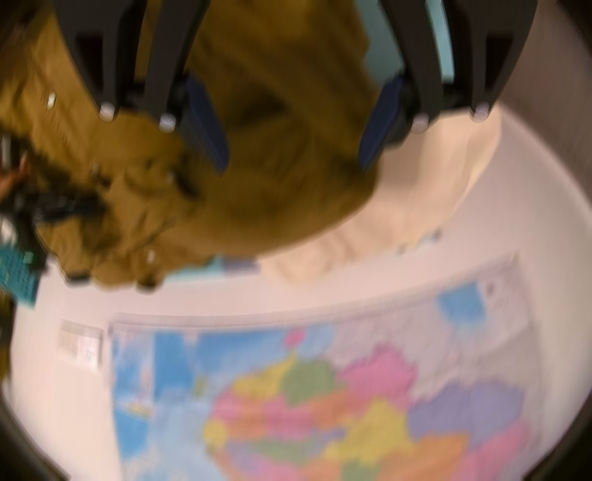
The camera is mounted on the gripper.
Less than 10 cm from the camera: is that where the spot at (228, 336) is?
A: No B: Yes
A
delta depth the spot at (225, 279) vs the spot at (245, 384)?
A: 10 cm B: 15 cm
A
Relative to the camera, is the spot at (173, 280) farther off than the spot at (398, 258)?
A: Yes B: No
A
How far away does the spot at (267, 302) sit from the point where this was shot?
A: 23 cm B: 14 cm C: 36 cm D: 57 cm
C
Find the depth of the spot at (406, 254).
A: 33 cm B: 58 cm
A
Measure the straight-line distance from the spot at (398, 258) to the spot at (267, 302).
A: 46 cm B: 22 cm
B
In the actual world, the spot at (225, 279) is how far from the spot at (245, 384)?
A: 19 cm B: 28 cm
A
